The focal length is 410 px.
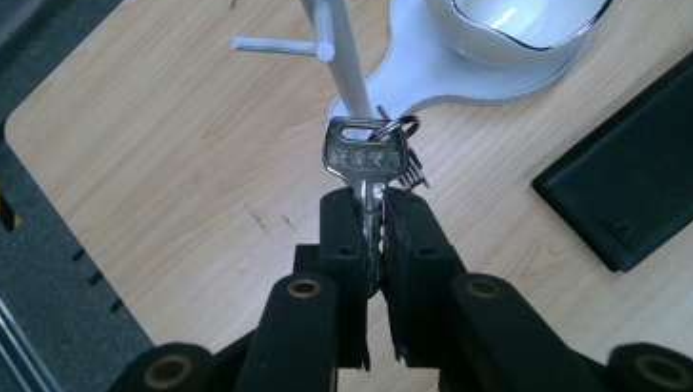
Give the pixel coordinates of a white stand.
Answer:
[334,44]

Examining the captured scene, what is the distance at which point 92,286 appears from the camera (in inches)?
40.39

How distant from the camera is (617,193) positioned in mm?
322

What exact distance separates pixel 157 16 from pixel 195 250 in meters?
0.25

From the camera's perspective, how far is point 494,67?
35.2 centimetres

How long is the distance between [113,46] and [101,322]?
0.85 meters

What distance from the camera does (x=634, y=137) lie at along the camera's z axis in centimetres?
32.6

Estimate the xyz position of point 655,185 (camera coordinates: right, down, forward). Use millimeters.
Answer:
(232, -8, 319)

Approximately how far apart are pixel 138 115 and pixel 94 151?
58 mm

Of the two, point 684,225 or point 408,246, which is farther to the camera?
point 684,225

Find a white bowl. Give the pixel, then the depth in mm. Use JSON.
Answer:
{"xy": [518, 16], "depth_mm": 353}

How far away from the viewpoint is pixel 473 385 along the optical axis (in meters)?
0.07

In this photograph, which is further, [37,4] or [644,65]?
[37,4]

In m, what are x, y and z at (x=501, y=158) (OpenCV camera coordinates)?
(0.129, -0.031, 0.352)

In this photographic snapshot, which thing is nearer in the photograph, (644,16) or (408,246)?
(408,246)

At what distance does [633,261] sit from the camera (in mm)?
313

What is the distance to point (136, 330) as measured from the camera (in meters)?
1.00

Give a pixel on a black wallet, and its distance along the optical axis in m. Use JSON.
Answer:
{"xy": [646, 176], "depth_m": 0.321}

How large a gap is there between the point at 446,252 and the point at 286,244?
0.29 m

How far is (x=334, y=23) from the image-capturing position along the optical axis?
7.93 inches
